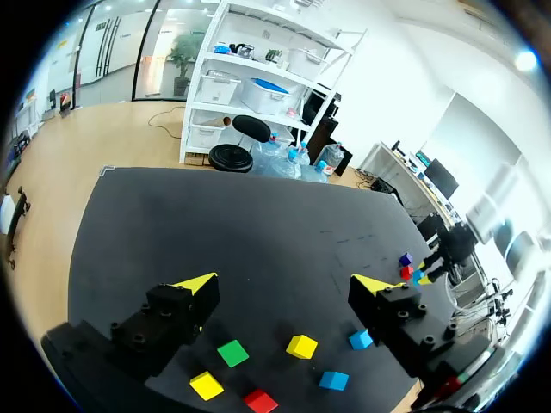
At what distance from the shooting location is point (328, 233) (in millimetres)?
426

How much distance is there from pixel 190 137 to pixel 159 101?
1829mm

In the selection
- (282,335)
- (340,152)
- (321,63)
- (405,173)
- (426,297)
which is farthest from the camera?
(405,173)

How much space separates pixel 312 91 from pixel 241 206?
180.7cm

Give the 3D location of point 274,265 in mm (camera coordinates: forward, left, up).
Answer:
(311, 17, -98)

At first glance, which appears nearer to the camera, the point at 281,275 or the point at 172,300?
the point at 172,300

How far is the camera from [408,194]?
265.8 centimetres

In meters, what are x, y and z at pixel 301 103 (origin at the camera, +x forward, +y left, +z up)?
(1.711, -0.193, 1.152)

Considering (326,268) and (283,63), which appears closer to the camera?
(326,268)

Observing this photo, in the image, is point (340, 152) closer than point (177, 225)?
No

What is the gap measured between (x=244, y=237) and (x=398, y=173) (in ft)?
10.88

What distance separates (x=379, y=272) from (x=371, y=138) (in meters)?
2.58

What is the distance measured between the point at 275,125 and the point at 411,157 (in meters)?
2.38

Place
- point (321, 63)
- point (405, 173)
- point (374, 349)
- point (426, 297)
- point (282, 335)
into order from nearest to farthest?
point (282, 335) < point (374, 349) < point (426, 297) < point (321, 63) < point (405, 173)

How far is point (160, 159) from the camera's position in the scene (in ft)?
4.32

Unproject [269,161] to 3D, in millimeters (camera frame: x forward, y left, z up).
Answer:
(1334, 112, 370)

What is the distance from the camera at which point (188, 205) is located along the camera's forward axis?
31.6 cm

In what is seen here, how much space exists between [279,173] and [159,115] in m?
1.97

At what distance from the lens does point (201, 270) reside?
249mm

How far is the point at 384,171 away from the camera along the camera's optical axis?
2.94m

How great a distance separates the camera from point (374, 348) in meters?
0.25

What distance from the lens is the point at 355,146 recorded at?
2469mm

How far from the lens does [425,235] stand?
1918 millimetres
